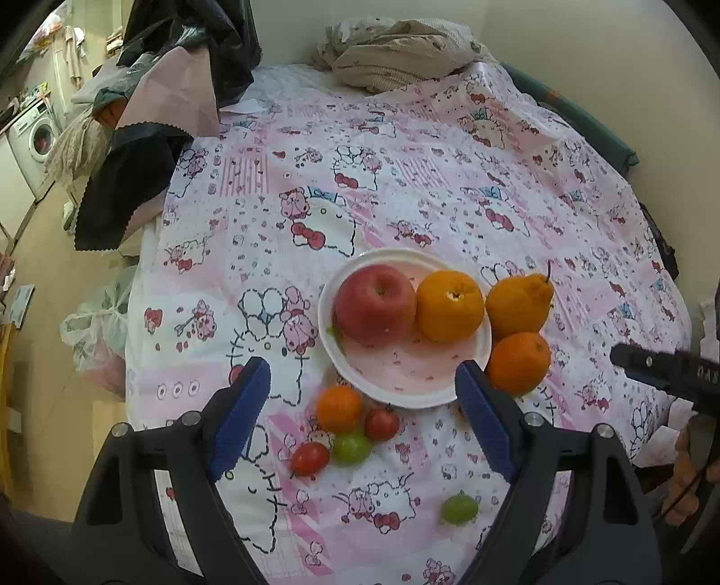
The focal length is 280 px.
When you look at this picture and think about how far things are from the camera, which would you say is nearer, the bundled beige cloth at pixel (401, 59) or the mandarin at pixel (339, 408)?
mandarin

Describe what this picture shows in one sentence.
A robot gripper's two dark fingers reach over a bed with a pink and white cartoon-print sheet, where various fruits lie on and around a round plate.

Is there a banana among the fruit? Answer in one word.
No

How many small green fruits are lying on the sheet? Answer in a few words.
Two green fruits

